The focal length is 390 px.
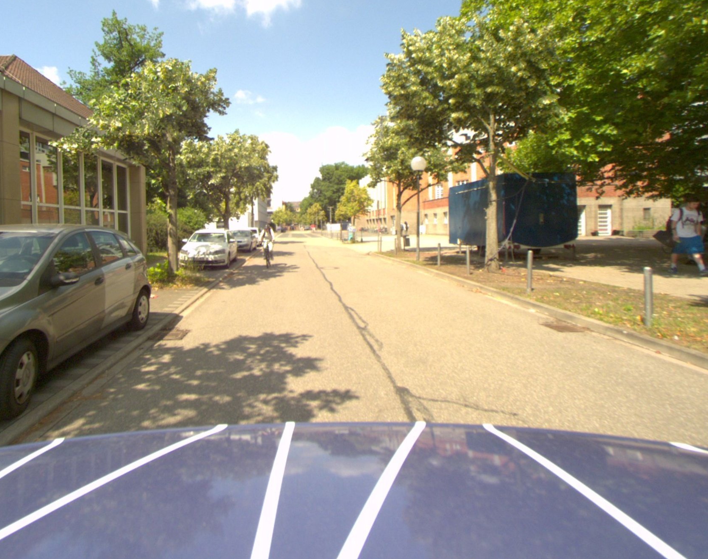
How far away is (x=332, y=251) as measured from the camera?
24.1 m

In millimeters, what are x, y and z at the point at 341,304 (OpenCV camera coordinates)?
(-325, 506, 8278)

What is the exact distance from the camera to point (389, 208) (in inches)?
2130

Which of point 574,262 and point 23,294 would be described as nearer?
point 23,294

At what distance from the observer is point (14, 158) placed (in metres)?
7.19

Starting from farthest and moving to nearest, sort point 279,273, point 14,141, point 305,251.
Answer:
point 305,251 > point 279,273 > point 14,141

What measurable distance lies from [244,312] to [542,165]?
16.6 metres

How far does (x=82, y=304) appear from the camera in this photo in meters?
3.83

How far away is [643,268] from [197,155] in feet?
54.8

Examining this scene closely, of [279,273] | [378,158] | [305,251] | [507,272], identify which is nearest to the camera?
[507,272]

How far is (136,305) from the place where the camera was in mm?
5278

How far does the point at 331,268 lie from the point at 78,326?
37.3 ft

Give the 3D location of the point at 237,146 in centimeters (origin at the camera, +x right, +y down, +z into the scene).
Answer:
(-578, -651, 1765)

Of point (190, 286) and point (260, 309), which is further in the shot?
point (190, 286)

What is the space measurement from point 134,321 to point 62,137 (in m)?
7.07

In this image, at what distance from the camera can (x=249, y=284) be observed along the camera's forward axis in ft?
36.6

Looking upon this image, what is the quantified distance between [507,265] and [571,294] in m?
5.03

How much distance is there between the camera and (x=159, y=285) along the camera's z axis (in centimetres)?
961

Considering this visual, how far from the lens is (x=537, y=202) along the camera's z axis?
550 inches

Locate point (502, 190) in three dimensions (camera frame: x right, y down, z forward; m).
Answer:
(4.91, -3.11, 13.90)

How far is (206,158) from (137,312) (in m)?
13.6

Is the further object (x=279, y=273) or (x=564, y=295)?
(x=279, y=273)

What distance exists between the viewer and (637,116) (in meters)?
11.5
